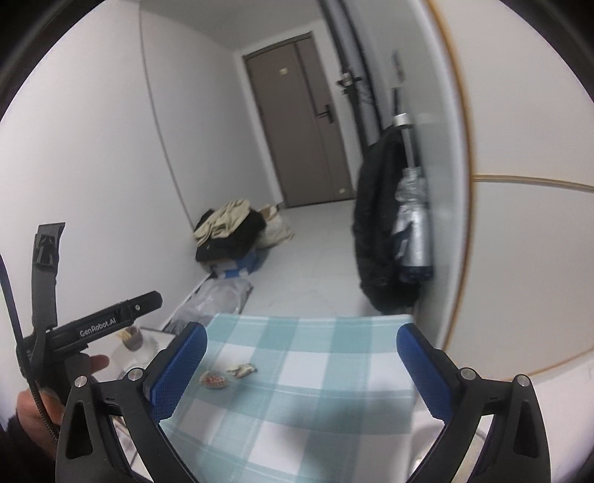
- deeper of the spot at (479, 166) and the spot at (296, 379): spot at (296, 379)
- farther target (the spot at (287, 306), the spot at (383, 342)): spot at (287, 306)
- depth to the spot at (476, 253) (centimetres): 26
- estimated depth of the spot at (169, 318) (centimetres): 114
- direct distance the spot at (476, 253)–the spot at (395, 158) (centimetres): 25
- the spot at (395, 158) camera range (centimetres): 40
